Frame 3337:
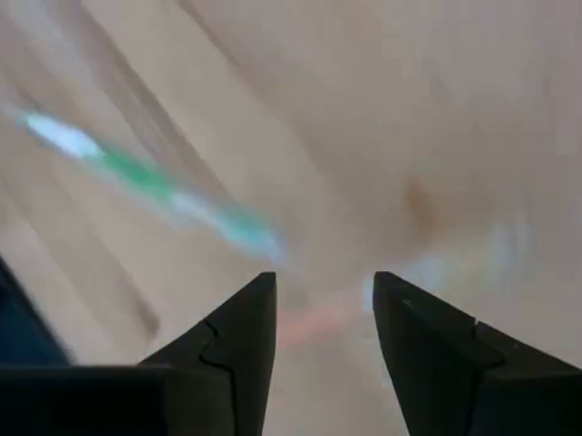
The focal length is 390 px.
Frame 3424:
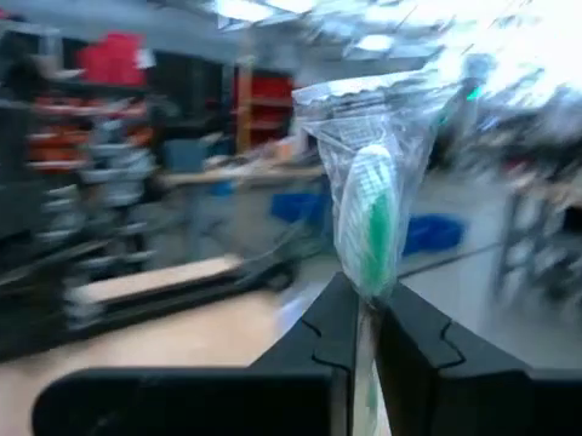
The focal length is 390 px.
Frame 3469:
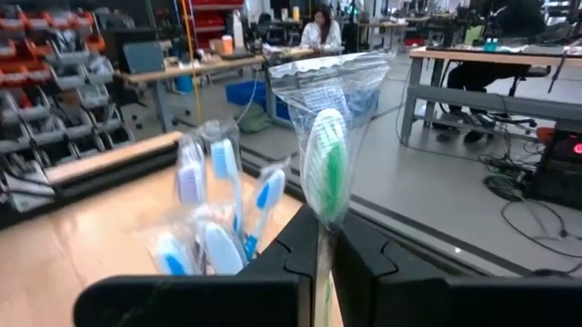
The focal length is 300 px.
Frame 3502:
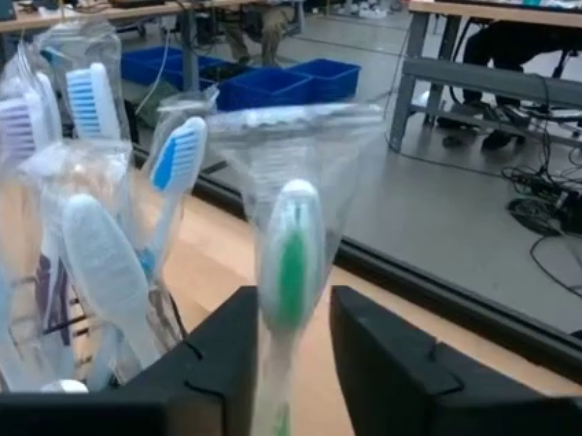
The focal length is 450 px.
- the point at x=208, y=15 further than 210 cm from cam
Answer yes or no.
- Yes
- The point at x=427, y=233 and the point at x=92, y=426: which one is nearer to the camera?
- The point at x=92, y=426
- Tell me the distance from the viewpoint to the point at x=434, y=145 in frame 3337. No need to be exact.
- 16 cm
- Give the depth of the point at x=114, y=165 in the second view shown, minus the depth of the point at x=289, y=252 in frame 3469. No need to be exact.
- 199 cm
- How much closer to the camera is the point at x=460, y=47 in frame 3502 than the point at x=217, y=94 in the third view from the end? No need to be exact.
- 204 cm
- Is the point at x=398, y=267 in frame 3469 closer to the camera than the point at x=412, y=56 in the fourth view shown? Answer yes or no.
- Yes
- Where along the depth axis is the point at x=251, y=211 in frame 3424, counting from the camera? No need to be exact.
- 426 cm
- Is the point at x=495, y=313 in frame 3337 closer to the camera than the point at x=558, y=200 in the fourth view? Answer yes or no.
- Yes
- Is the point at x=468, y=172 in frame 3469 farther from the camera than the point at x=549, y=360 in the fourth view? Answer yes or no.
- Yes
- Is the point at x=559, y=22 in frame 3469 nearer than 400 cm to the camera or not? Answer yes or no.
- Yes
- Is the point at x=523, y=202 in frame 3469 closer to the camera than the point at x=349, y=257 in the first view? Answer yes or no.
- No
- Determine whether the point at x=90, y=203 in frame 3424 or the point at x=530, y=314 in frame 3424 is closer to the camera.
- The point at x=90, y=203 in frame 3424
